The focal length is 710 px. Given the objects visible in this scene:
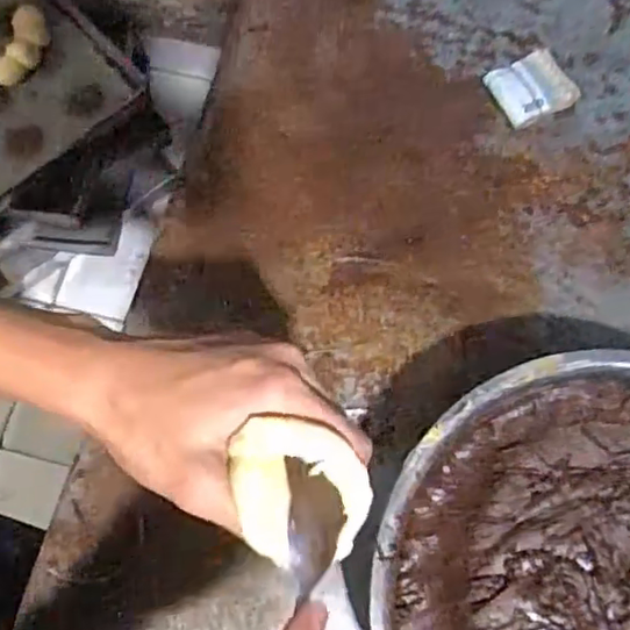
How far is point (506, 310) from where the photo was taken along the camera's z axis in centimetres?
68.9

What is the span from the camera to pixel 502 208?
72.8cm

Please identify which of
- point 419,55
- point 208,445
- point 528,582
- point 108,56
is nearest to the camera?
point 208,445

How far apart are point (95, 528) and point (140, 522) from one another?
39 mm

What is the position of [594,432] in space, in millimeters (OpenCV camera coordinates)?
(211, 89, 543)

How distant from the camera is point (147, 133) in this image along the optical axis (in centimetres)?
143.3

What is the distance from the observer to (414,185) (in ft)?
2.415

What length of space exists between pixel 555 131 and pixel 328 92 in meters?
0.242

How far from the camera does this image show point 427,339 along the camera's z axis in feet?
2.191

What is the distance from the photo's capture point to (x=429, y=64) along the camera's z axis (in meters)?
0.793

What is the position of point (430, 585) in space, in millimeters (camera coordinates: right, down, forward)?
(85, 199, 525)

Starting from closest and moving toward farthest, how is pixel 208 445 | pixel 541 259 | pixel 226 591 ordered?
pixel 208 445
pixel 226 591
pixel 541 259

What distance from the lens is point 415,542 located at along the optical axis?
0.539 m

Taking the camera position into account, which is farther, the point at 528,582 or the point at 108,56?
the point at 108,56

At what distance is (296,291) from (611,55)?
45.7 cm

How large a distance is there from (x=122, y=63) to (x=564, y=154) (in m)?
0.958

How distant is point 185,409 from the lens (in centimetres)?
31.2

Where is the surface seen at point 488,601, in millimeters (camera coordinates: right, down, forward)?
(122, 201, 503)

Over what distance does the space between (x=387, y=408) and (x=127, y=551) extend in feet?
0.851

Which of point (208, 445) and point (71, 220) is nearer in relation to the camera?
point (208, 445)

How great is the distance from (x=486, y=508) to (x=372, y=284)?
244 mm

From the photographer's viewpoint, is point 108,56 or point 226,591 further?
point 108,56

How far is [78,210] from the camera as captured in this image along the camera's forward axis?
4.742ft
